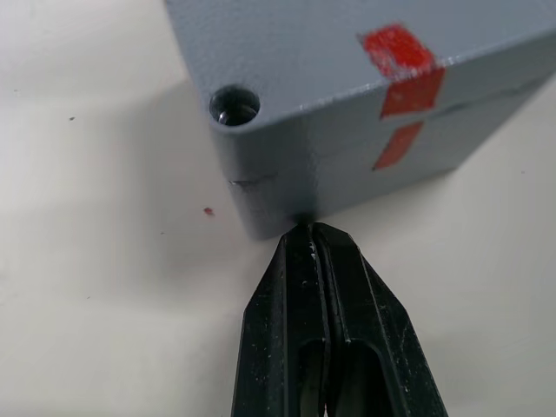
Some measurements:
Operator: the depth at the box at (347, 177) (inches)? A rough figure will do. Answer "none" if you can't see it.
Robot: From where the picture was taken, the box at (347, 177) is about 3 in away.
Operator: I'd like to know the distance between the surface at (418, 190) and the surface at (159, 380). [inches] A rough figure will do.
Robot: The real-world distance between the surface at (418, 190) and the surface at (159, 380) is approximately 4 in.
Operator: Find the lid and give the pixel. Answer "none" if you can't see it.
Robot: (287, 52)
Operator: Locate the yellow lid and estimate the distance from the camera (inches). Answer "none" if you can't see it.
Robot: none
